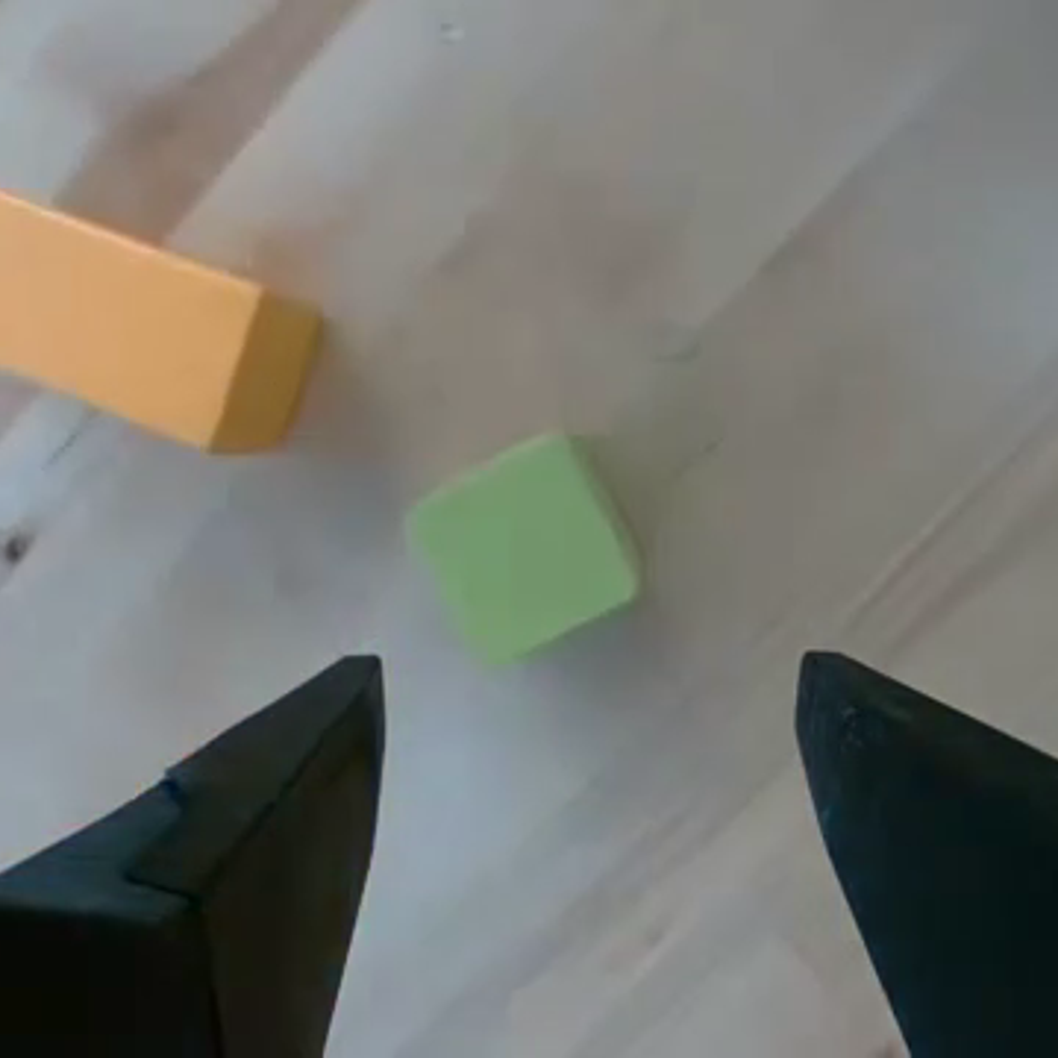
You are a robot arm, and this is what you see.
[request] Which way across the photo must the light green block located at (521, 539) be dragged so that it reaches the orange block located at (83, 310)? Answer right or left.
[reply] left
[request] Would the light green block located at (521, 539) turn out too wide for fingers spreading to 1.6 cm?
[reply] yes
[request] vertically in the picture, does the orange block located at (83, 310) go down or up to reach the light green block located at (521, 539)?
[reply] down
